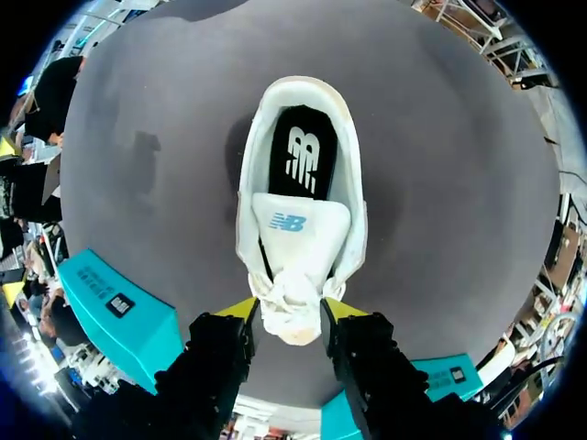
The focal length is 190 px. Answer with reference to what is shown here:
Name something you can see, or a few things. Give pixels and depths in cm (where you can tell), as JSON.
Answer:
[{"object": "black insole", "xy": [303, 160], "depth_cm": 16.8}, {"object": "white mesh running shoe", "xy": [299, 221]}]

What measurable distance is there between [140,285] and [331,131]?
1.440 feet

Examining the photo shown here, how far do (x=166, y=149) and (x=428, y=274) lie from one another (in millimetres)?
423

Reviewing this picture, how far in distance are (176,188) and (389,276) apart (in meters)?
0.319

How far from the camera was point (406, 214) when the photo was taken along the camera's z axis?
211 mm

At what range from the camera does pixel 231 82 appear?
0.186 metres

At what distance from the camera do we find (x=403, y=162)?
0.637 ft

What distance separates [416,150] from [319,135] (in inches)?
5.16

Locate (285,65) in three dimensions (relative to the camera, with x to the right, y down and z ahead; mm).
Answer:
(-7, -190, 175)

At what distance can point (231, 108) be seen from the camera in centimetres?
19.7

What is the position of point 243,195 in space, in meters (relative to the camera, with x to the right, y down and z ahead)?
(-0.036, -0.021, 0.139)

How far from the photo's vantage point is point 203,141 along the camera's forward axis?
0.212m

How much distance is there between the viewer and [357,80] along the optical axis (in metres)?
0.172

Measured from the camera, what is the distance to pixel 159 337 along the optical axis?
246 millimetres

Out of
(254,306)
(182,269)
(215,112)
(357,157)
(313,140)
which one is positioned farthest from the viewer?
(182,269)

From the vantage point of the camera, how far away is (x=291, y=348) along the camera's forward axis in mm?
296

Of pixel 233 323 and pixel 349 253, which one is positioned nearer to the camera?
pixel 233 323

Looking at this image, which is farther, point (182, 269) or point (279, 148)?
point (182, 269)
